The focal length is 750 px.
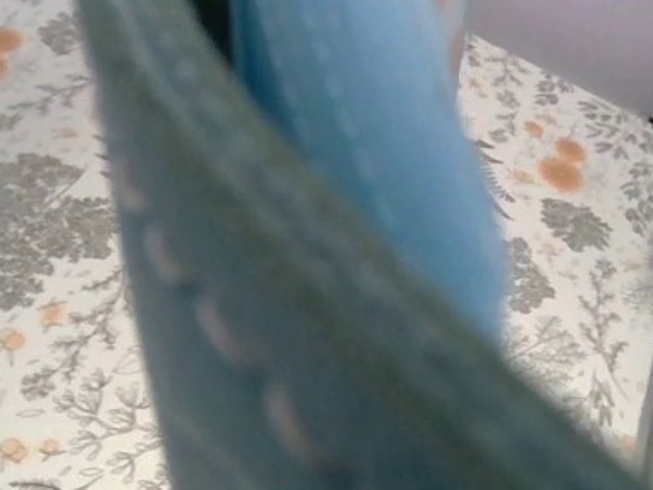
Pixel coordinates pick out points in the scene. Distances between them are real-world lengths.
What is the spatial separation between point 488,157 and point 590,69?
257mm

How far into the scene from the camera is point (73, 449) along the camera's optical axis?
39.0 cm

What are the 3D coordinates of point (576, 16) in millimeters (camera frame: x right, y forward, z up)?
(260, 796, 239)

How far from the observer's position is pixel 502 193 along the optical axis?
2.042ft

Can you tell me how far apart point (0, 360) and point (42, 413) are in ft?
0.14

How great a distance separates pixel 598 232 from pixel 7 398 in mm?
467

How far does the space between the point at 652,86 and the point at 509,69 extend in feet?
0.58

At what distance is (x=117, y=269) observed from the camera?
1.551ft

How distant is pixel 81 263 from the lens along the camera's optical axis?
46.7 cm

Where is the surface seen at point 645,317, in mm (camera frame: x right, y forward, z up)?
(240, 573, -55)

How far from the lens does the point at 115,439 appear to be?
0.40 metres

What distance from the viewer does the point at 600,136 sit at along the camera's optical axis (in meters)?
0.71

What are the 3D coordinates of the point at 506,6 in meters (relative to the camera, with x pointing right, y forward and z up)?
(0.192, 0.819, 0.258)

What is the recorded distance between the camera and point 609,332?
552 mm

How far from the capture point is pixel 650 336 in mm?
562

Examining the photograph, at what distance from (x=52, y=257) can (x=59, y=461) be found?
0.454 feet

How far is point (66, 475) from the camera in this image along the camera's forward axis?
380 mm
